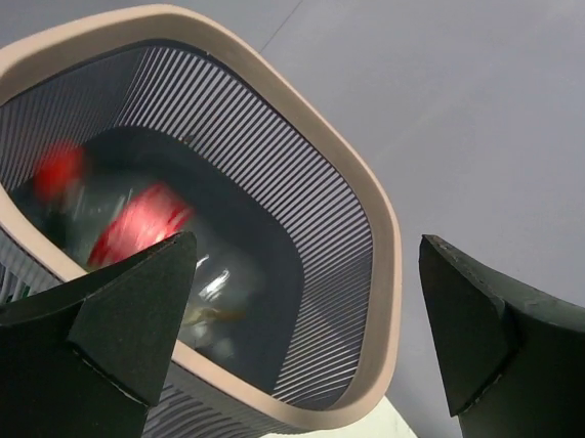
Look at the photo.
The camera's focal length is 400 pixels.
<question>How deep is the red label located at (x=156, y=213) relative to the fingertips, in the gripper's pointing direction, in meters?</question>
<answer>0.137 m</answer>
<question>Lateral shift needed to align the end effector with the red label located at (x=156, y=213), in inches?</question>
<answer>left: 5.7 in</answer>
